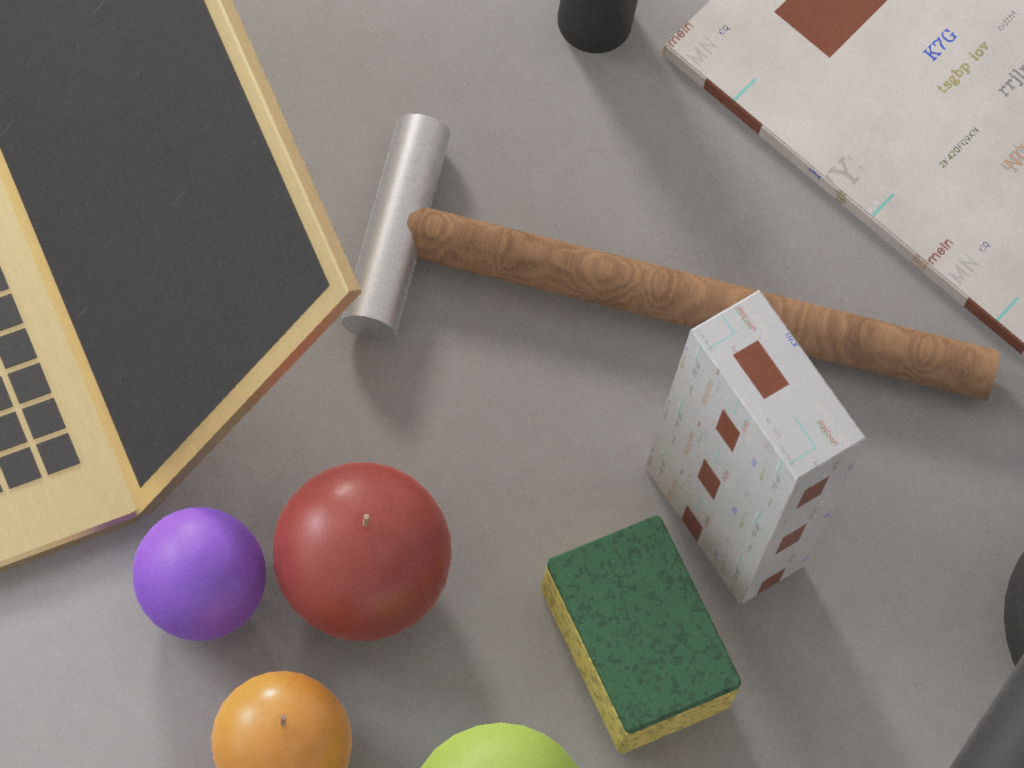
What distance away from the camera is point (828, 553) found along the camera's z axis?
64.43 inches

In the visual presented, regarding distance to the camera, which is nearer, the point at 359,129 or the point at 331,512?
the point at 331,512

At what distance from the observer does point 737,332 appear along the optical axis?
1.49 meters

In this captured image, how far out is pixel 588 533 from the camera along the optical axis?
1.63 m

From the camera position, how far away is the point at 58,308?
5.366 feet

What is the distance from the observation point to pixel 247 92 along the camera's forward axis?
59.01 inches

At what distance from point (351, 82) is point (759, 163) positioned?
0.674ft

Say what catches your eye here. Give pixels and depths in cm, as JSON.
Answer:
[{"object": "box", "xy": [752, 446], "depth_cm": 149.4}, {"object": "hammer", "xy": [608, 278], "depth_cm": 165.3}]

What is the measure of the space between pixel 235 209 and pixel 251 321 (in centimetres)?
5.0

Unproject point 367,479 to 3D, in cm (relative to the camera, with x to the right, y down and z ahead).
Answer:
(-6.5, 4.3, 155.8)

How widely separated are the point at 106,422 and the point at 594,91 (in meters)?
0.30

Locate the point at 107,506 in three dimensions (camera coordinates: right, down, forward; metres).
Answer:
(-0.187, 0.057, 1.604)

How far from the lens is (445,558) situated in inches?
61.61

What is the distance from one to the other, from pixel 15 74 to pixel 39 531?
22.0 centimetres

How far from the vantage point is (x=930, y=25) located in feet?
5.69

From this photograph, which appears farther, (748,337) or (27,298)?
(27,298)

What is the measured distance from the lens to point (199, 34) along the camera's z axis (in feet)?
4.99
